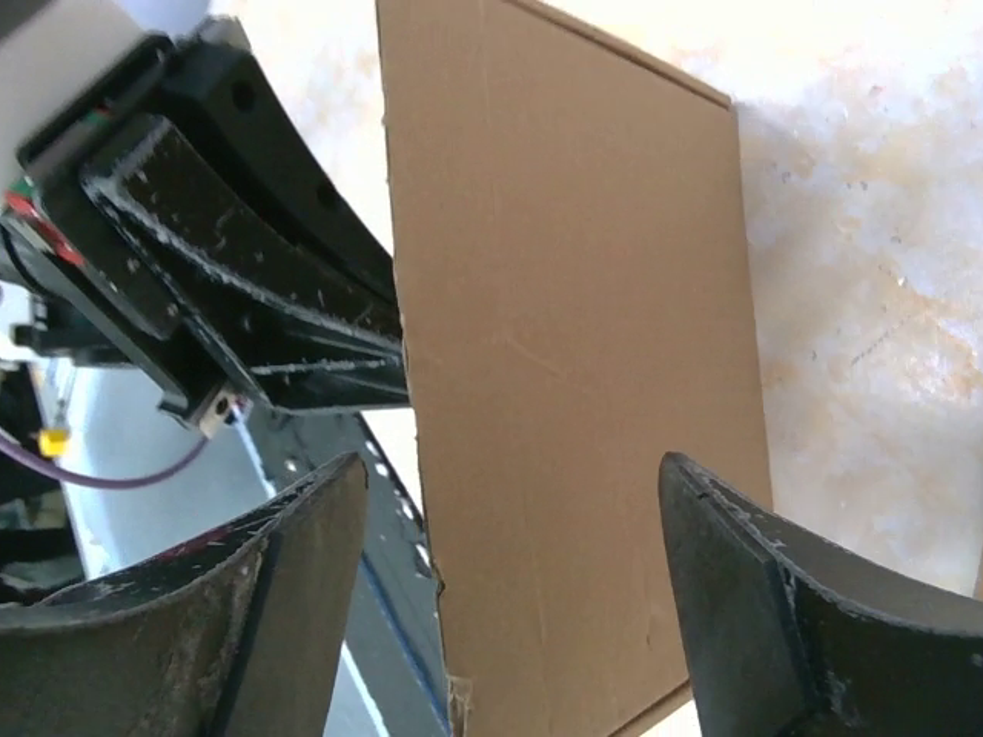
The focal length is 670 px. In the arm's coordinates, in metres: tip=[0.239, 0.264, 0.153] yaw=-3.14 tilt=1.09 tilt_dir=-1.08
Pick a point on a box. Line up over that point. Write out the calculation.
Box: at (572, 272)
Going straight down, the gripper lands at: (546, 460)
Gap right in the image: about -0.006 m, after correcting for the viewing angle (in raw pixels, the point is right of the landing spot)
Gap up in the image: about 0.048 m
Image right, in the arm's axes = (cos(yaw), sin(yaw)) = (cos(-3.14), sin(-3.14)) = (-1.000, -0.002)
Image up, in the arm's axes = (-sin(yaw), cos(yaw)) = (0.002, -1.000)
Move = gap right * image right + gap up * image up = -0.006 * (-1.000, -0.002) + 0.048 * (0.002, -1.000) = (0.006, -0.048) m
New position = tip + move = (0.239, 0.264) + (0.006, -0.048) = (0.245, 0.216) m
Distance to move = sqrt(0.006^2 + (-0.048)^2) = 0.048 m
Lined up before moving (within 0.02 m)? 0.048 >= 0.02, so no
